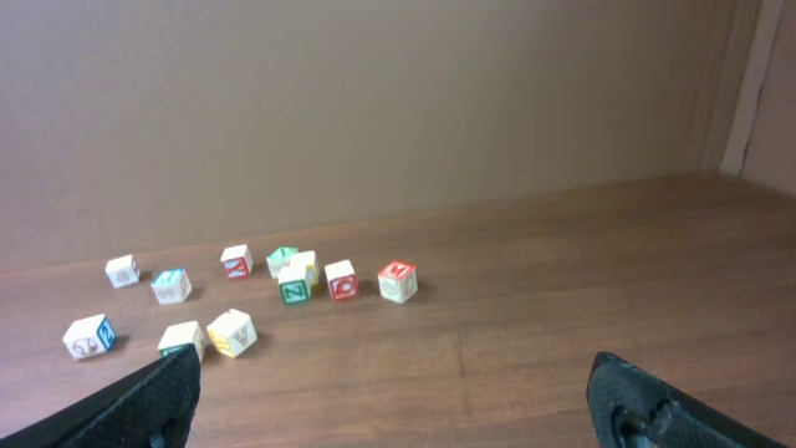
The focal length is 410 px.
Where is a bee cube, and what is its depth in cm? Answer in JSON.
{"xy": [172, 284], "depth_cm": 47.4}
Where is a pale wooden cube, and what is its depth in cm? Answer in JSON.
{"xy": [90, 337], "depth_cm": 40.4}
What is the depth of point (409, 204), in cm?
63.0
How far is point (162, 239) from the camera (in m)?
0.636
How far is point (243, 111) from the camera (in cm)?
56.0
